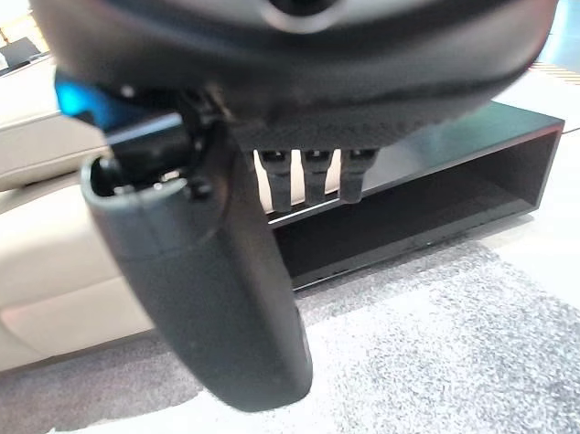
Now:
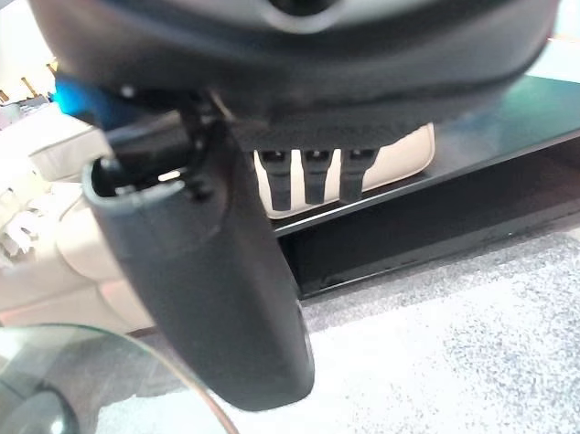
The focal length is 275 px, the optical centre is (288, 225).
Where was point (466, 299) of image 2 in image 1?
[389, 307]
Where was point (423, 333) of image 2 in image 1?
[349, 344]
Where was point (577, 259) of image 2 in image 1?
[486, 266]
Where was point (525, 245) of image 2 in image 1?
[443, 253]
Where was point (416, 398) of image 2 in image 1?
[338, 412]
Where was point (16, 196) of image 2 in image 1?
out of view
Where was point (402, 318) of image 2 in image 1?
[332, 329]
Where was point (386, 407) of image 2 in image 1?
[310, 423]
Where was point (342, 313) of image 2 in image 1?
hidden
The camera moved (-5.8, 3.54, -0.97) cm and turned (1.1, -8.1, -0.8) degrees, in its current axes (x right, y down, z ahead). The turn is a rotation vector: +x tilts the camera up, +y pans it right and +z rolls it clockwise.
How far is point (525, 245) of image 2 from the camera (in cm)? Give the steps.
Match in image 1: (443, 253)
Lens distortion: small
Without the rotation = (443, 253) rotated by (-1.1, 8.1, 0.8) degrees = (499, 264)
Disparity in x = 499 − 525 = -26 px
Pixels from centre = 499 − 288 = 211 px
Depth = (focal length × move right − pixels from centre × move ahead) / disparity = (275 × (-5.8) − 211 × (-0.97)) / (-26) = (-1595 − (-204.67)) / (-26) = -1390.33 / (-26) = 53.5 cm
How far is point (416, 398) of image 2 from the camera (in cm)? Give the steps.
Match in image 1: (338, 412)
Lens distortion: small
Without the rotation = (338, 412) rotated by (-1.1, 8.1, 0.8) degrees = (378, 428)
Disparity in x = 378 − 416 = -38 px
Pixels from centre = 378 − 288 = 90 px
Depth = (focal length × move right − pixels from centre × move ahead) / disparity = (275 × (-5.8) − 90 × (-0.97)) / (-38) = (-1595 − (-87.3)) / (-38) = -1507.7 / (-38) = 39.7 cm
